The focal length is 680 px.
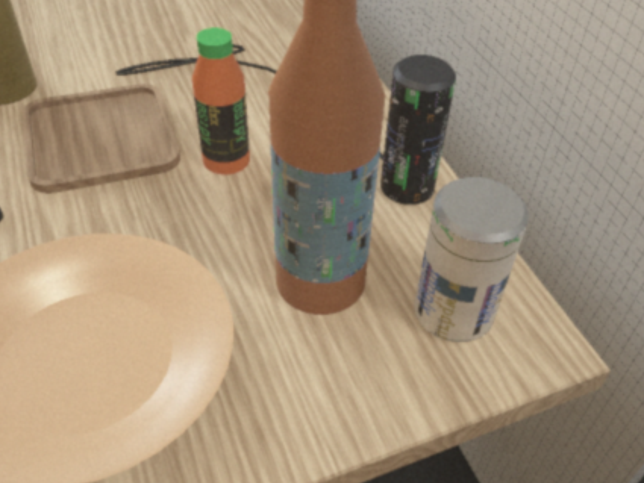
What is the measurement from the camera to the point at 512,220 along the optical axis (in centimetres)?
46.0

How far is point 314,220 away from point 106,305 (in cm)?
19.3

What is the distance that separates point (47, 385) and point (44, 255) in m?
0.116

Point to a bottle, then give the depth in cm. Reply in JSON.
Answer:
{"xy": [220, 103], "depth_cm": 61.1}

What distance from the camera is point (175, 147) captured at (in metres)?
0.680

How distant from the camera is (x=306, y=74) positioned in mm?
410

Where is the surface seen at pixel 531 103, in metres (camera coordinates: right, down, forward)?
(0.238, -0.157, 0.771)

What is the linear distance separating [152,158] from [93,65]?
0.190 meters

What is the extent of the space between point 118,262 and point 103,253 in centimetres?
1.5

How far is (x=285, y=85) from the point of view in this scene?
42.2 centimetres

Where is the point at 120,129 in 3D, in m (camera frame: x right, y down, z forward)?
(-0.205, -0.114, 0.710)

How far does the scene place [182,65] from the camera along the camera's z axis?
800 millimetres

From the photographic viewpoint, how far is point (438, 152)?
1.990 ft

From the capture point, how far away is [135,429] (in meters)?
0.471

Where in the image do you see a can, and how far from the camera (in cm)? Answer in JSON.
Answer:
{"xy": [468, 258], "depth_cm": 46.4}

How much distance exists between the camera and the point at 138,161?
2.218ft
